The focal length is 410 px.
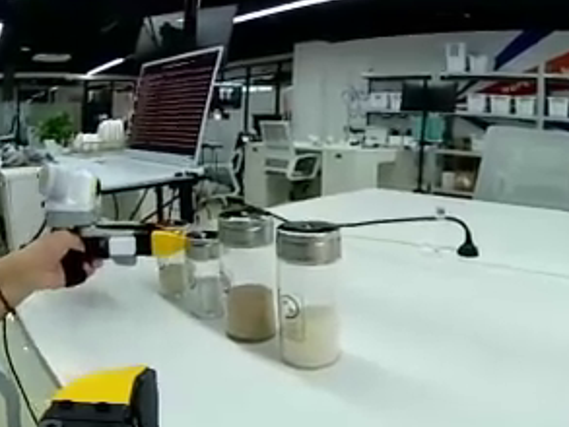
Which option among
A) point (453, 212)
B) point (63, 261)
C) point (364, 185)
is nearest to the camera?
point (63, 261)

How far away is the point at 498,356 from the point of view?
0.337m

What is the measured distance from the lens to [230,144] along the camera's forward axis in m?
3.029

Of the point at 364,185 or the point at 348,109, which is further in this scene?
the point at 348,109

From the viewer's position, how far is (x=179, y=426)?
267 millimetres

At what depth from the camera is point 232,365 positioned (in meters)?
0.353

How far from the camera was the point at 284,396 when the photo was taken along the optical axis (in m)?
0.307

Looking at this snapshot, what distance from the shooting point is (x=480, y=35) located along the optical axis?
4.727m

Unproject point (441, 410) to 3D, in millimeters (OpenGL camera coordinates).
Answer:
(113, -155, -272)

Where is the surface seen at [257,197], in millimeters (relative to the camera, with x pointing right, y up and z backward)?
(-298, 176, -4455)

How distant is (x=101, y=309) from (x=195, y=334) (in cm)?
13.7

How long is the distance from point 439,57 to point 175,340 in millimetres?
5606

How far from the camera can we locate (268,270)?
38.5 centimetres

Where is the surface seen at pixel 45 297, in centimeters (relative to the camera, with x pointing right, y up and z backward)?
(-32.0, -11.1, -46.6)

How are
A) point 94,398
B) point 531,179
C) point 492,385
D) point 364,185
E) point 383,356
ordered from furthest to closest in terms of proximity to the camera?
point 364,185, point 531,179, point 383,356, point 492,385, point 94,398

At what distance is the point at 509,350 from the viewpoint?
1.123 ft

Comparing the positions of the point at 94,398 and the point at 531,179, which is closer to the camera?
the point at 94,398

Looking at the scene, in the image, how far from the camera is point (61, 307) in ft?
1.459

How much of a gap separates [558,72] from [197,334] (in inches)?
213.38

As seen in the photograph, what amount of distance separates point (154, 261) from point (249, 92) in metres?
5.901

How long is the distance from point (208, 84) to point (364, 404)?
2.193ft

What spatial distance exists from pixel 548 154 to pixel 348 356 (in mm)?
1422

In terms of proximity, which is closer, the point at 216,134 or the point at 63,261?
the point at 63,261
